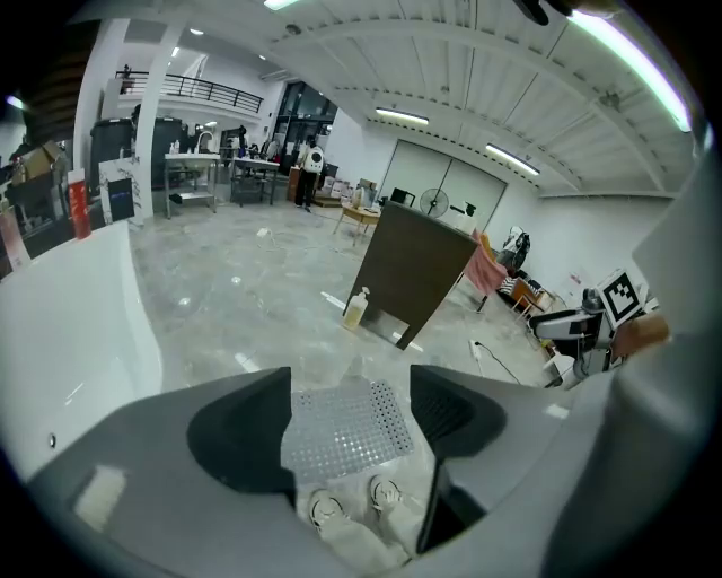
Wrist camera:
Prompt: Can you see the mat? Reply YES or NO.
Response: YES

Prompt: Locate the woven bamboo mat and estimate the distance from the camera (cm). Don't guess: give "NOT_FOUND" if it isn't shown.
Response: NOT_FOUND

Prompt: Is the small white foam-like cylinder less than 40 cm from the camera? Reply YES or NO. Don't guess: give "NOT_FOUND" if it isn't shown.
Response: NOT_FOUND

